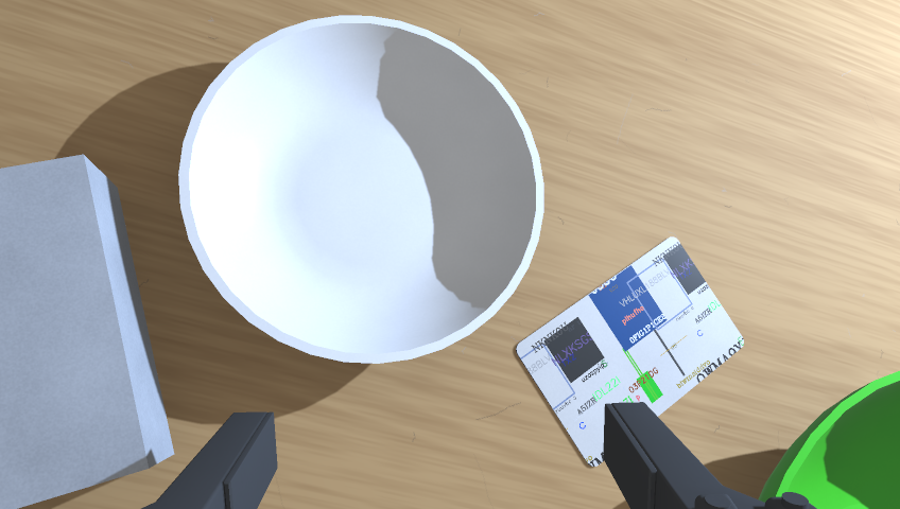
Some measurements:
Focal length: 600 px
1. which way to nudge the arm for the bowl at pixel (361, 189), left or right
left
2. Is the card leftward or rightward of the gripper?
right
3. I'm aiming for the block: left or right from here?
left
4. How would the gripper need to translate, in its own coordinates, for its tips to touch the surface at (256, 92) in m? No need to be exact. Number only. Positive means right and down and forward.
(-0.06, -0.10, 0.06)
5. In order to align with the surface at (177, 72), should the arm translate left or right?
left
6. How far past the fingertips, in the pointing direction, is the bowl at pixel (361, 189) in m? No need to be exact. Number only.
0.07
